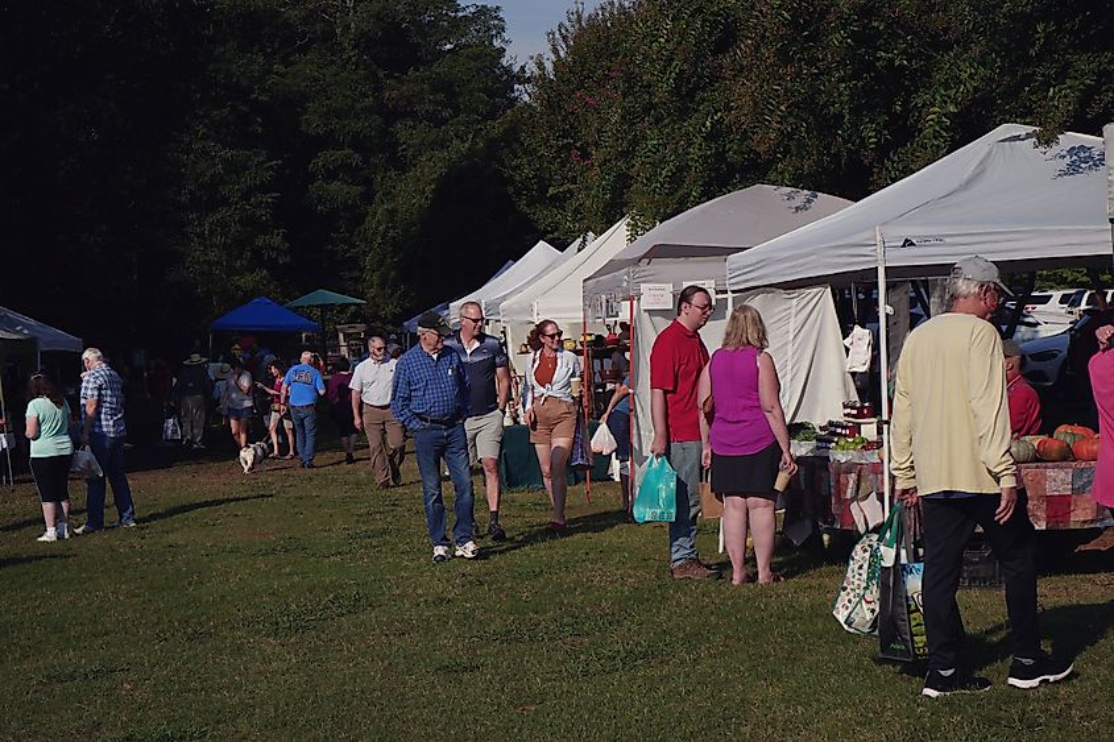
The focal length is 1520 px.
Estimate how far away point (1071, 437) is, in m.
10.086
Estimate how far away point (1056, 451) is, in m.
9.727
